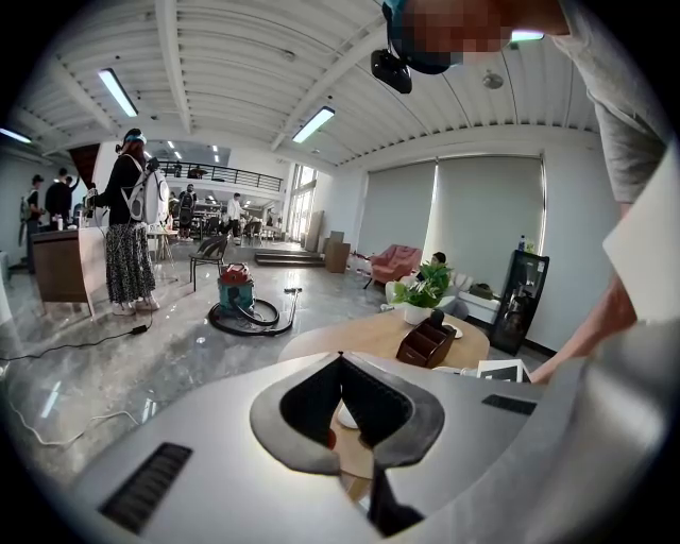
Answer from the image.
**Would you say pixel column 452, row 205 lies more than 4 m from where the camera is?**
No.

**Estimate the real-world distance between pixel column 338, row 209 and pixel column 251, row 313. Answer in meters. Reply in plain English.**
My estimate is 3.7 m.

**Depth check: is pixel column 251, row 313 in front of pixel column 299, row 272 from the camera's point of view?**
Yes.

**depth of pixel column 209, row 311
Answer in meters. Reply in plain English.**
I'd estimate 1.2 m.

